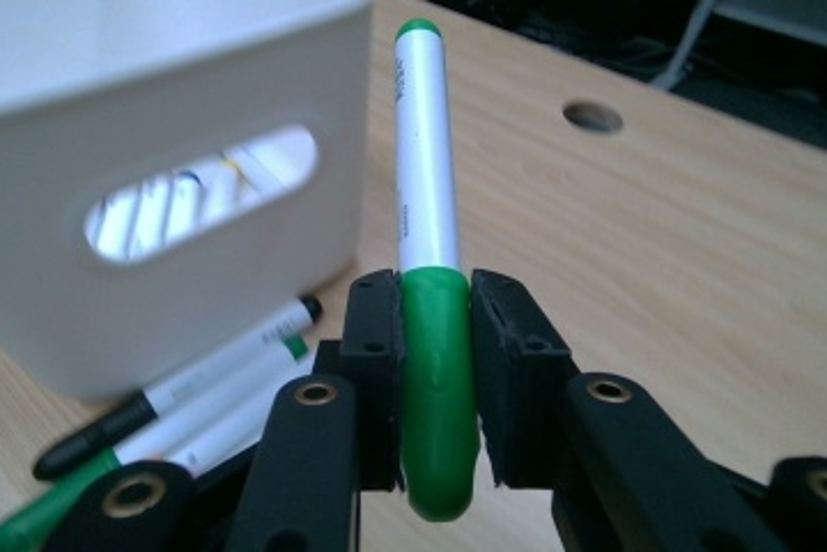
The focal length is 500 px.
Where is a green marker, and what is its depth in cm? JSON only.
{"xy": [442, 442], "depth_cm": 8.5}
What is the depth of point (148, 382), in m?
0.214
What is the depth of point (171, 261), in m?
0.177
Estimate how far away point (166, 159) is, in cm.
14.9
